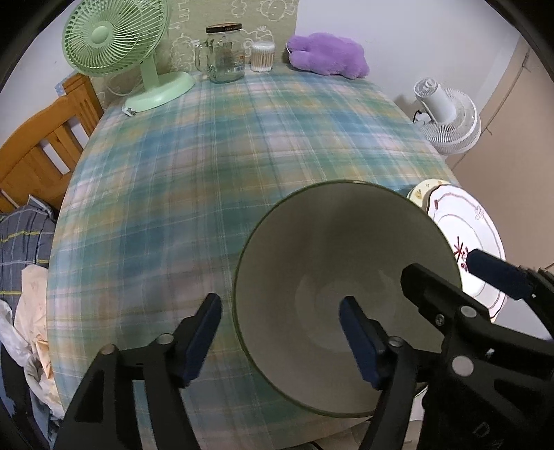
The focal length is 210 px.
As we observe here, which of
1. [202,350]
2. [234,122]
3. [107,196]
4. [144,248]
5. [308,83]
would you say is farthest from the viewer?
[308,83]

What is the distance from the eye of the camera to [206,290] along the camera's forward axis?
0.609 ft

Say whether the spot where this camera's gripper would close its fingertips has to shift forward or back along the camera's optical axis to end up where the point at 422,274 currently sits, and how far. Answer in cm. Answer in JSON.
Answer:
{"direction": "back", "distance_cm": 4.7}

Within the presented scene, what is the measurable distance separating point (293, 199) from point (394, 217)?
6.7cm

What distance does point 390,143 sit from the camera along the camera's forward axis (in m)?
0.307

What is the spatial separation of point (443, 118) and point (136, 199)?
0.843 metres

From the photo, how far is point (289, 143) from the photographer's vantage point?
0.275 meters

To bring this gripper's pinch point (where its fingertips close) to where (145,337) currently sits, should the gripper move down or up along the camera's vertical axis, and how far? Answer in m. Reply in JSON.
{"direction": "down", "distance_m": 0.057}

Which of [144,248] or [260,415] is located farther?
[144,248]

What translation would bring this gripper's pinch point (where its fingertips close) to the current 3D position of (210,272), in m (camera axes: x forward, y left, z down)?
(0.062, 0.065, -0.005)

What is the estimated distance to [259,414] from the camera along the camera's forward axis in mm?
142

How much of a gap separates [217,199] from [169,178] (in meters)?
0.078

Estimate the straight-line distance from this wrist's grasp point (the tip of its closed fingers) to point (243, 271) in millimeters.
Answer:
39

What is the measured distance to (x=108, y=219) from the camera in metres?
0.204

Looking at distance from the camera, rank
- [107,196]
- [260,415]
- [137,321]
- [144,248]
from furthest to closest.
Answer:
[107,196] > [144,248] > [137,321] > [260,415]

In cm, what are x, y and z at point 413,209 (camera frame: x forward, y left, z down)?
(11.2, -8.3, -2.0)

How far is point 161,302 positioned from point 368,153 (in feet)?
1.088

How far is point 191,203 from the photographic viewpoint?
222 millimetres

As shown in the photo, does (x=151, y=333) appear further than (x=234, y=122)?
No

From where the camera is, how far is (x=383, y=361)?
0.064 m

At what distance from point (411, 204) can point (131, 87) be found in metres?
0.664

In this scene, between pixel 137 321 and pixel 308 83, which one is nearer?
pixel 137 321

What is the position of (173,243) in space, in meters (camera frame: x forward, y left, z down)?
(0.201, 0.110, 0.002)

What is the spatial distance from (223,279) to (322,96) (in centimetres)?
39.2

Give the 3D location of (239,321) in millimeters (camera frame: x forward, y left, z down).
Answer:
(90, 18, 36)

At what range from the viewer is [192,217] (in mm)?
215

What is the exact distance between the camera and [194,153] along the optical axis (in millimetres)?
255
